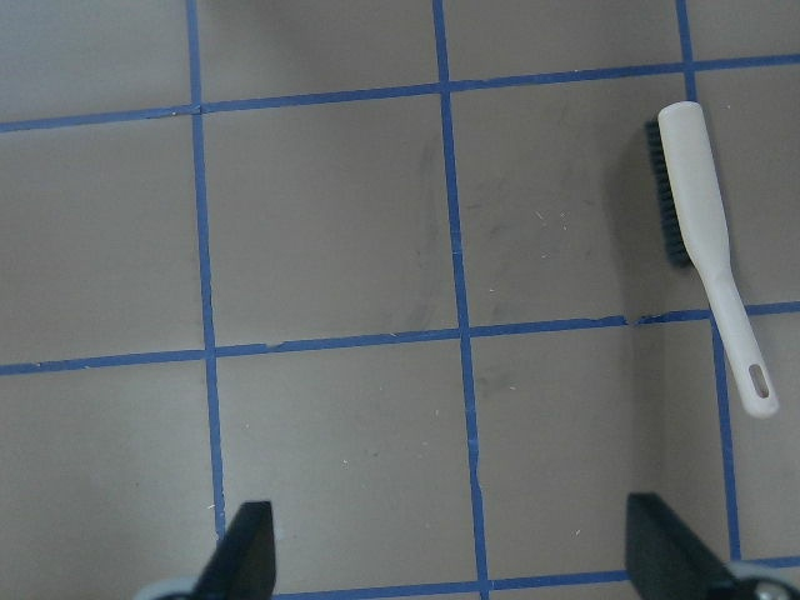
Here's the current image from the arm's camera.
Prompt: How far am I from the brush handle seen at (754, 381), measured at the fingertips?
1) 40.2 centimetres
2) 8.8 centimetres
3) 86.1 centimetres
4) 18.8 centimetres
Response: 1

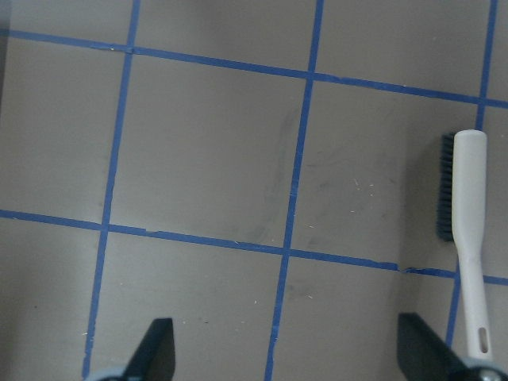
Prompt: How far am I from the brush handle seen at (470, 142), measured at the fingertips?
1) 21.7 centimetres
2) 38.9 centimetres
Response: 2

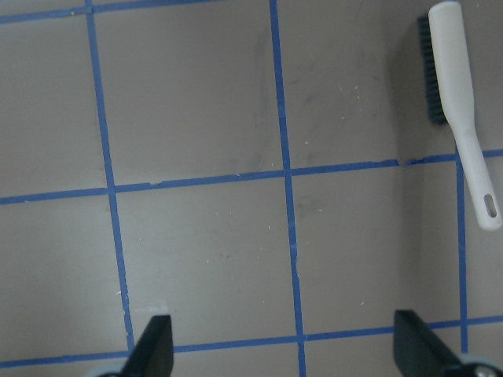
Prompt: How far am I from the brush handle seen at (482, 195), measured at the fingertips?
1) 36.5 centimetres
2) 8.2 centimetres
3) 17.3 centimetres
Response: 1

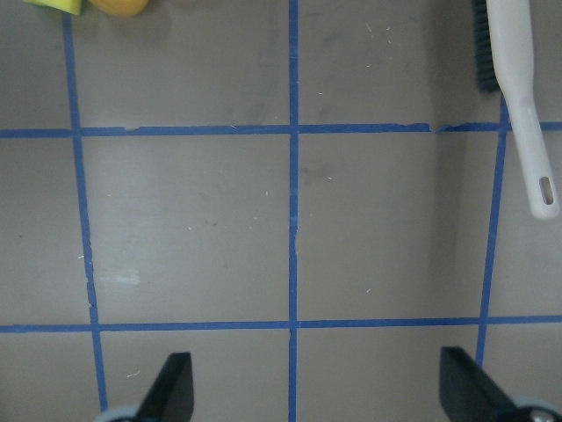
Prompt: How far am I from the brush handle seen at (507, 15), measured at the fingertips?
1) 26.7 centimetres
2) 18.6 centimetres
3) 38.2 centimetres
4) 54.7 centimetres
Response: 3

